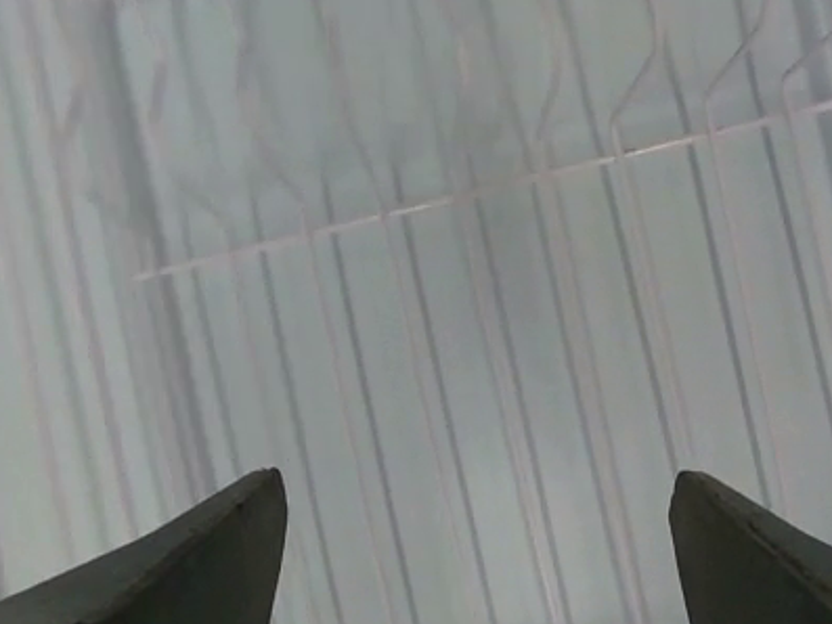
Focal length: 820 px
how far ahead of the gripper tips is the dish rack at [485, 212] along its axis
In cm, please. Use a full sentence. Moving straight along its axis, the tool tip reaches the level of the dish rack at [485, 212] after 17.2 cm.
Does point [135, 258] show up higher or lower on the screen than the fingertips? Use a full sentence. In the picture, point [135, 258] appears higher than the fingertips.
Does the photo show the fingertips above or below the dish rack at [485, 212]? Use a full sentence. The fingertips appear below the dish rack at [485, 212] in the photo.
